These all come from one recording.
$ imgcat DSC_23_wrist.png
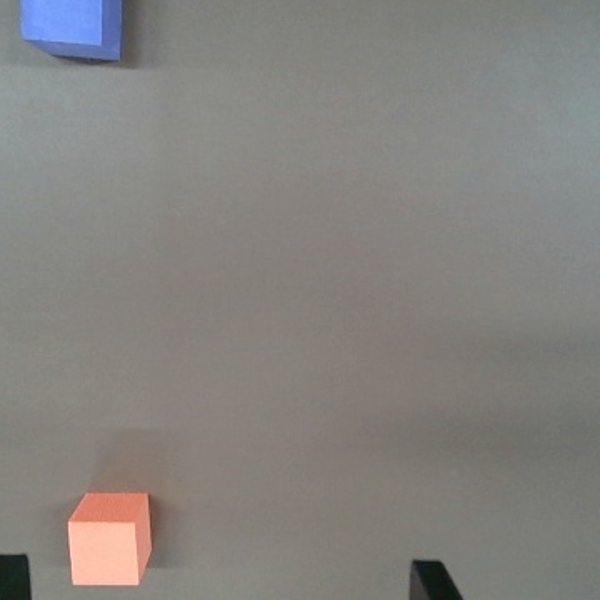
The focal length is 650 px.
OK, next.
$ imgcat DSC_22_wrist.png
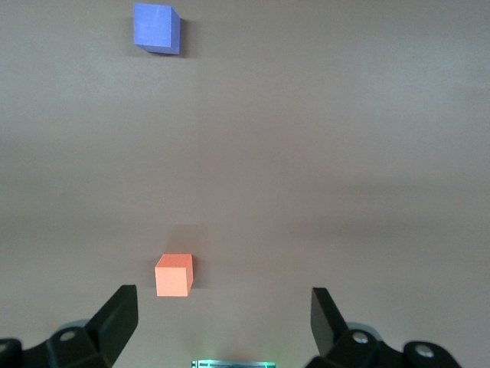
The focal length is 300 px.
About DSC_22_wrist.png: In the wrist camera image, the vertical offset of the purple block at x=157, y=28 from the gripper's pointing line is 27.0 centimetres up.
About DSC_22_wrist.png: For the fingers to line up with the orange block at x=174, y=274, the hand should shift 12.5 centimetres left.
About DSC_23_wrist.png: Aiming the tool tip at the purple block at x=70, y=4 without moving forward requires 13.1 centimetres left and 26.6 centimetres up.
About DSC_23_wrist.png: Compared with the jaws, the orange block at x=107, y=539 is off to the left.
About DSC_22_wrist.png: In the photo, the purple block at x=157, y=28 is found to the left of the gripper.
